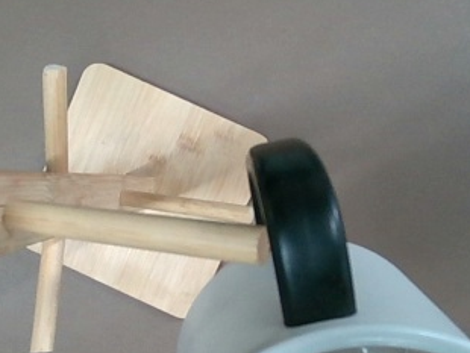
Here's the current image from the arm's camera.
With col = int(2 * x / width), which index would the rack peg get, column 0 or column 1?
column 0
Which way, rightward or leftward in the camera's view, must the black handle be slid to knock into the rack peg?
leftward
